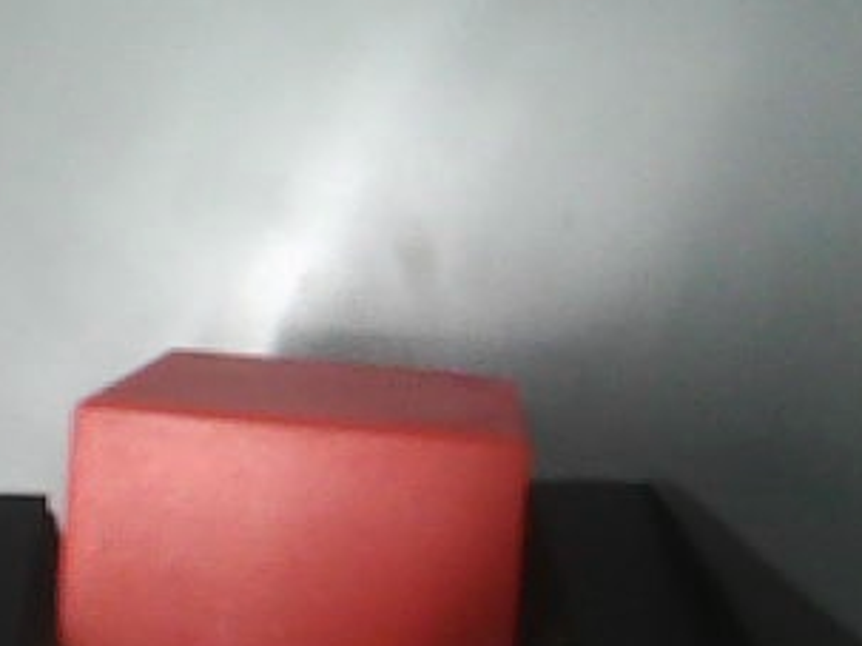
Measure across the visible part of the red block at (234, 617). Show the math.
True size ≈ 3.3 cm
Endpoints: (57, 603), (513, 640)
Size in pixels = sqrt((513 - 57)^2 + (640 - 603)^2) = 457 px
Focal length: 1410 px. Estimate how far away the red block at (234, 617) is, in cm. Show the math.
Depth = focal length * true size / size in pixels = 1410 * 3.3 / 457 = 10.2 cm
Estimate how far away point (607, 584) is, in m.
0.101
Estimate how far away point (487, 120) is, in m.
0.179
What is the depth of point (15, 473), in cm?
19.1
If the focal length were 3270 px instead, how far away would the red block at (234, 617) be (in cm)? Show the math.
Depth = focal length * true size / size in pixels = 3270 * 3.3 / 457 = 23.6 cm
